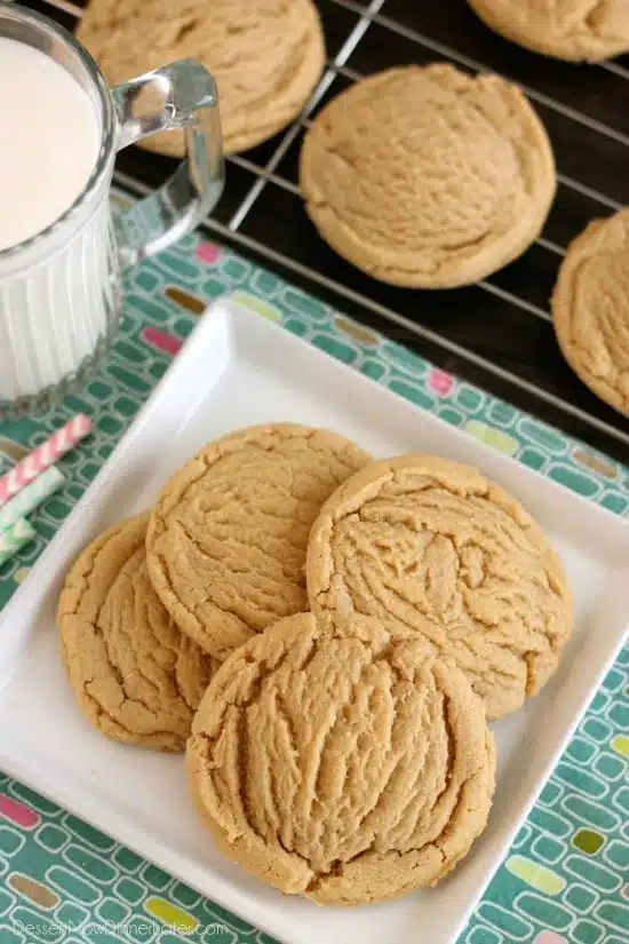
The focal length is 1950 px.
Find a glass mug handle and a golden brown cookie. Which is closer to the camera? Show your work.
Glass mug handle: pixel (191, 176), depth ~ 60.3 cm
Golden brown cookie: pixel (342, 760), depth ~ 52.1 cm
Compare the depths: 52.1 < 60.3
Answer: golden brown cookie
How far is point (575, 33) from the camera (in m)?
0.66
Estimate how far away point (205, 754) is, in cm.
53.1
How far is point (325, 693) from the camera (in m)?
0.53
